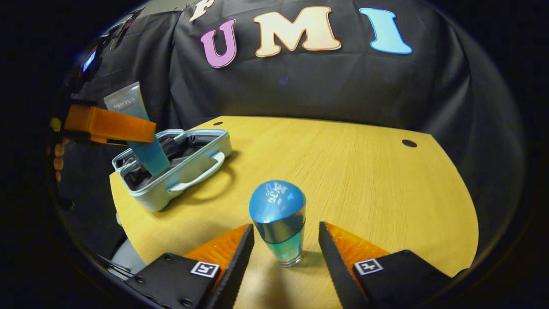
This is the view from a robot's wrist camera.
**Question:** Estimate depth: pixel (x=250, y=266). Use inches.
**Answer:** 7.1

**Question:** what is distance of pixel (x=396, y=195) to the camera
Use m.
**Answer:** 0.253

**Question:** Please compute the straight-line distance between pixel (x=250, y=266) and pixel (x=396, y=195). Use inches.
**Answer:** 12.5

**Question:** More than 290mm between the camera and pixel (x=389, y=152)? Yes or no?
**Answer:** yes

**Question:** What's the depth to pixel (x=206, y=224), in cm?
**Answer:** 26.0

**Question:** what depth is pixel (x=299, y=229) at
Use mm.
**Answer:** 109

